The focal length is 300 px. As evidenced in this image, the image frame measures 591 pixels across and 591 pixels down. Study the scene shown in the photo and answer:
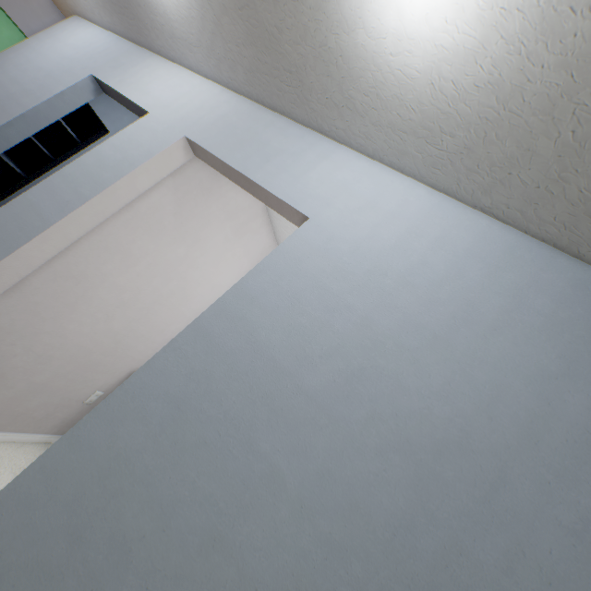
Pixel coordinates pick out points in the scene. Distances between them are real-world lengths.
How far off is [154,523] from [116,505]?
0.40 feet

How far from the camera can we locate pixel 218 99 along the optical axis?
65.0 inches

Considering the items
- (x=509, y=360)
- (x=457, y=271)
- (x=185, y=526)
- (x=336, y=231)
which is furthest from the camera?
(x=336, y=231)

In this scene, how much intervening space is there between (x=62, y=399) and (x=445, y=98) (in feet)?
9.34

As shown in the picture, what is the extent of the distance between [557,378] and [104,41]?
11.1ft

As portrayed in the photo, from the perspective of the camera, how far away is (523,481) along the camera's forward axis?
697 millimetres

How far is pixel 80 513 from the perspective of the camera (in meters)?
0.80

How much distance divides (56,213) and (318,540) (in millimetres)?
1668

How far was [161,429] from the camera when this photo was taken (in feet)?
2.85

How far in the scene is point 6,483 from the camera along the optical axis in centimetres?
181

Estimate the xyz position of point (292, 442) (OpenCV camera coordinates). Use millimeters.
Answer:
(-9, 400, 803)

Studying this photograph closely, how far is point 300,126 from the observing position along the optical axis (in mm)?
1434

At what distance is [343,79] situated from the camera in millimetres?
1092

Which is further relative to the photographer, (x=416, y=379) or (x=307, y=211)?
(x=307, y=211)

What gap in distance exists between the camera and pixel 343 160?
128cm

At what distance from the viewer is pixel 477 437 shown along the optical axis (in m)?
0.75

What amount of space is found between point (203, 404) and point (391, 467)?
545 mm

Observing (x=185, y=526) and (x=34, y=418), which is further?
(x=34, y=418)

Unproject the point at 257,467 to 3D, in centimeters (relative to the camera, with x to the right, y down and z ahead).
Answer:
(-10, 46, 79)

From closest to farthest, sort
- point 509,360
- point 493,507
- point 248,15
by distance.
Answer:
point 493,507
point 509,360
point 248,15

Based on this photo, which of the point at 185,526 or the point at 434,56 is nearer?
the point at 185,526

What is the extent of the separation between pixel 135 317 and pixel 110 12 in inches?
85.1

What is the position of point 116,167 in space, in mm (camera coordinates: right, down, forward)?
(-901, -645, 1489)
